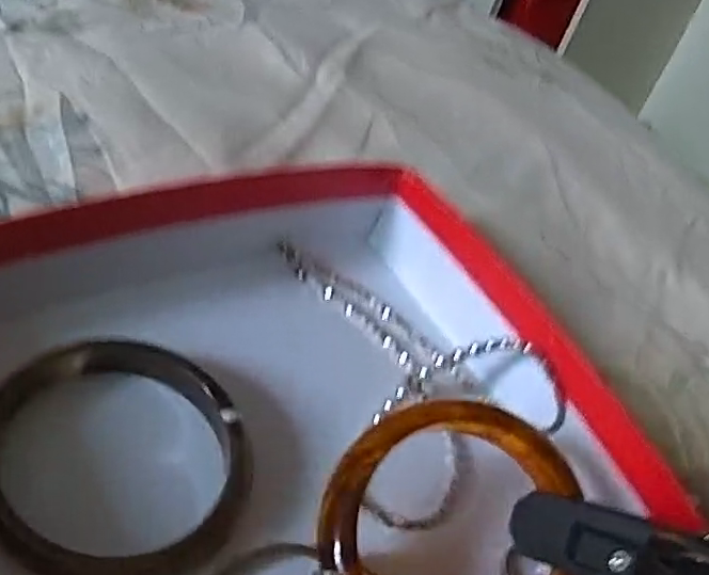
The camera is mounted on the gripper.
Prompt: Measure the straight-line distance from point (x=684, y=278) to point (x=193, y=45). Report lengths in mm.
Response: That's roughly 297 mm.

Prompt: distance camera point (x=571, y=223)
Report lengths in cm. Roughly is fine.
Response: The depth is 32 cm.

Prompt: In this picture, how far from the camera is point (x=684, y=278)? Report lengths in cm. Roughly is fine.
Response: Looks like 31 cm.

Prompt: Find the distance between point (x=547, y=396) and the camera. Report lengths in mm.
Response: 216 mm from the camera.

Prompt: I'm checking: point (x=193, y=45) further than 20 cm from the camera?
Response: yes

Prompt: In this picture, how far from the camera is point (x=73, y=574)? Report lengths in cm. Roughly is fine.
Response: Point (x=73, y=574) sits about 13 cm away.

